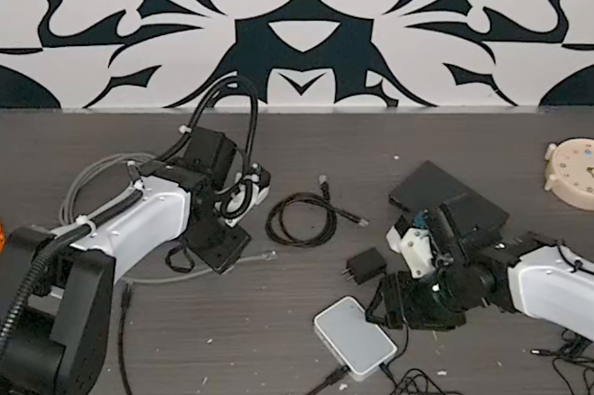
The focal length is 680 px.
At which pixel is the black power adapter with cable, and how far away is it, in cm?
(414, 392), 90.2 cm
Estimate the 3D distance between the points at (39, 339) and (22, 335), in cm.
1.5
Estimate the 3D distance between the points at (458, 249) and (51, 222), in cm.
63.8
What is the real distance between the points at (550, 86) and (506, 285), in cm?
71.6
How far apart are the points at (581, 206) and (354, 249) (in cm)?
38.5
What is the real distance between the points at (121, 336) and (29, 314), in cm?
41.0
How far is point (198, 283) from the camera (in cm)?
102.3
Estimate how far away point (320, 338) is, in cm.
95.2
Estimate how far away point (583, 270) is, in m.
0.612
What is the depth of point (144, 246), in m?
0.662
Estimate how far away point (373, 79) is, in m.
1.248
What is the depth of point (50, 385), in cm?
53.9
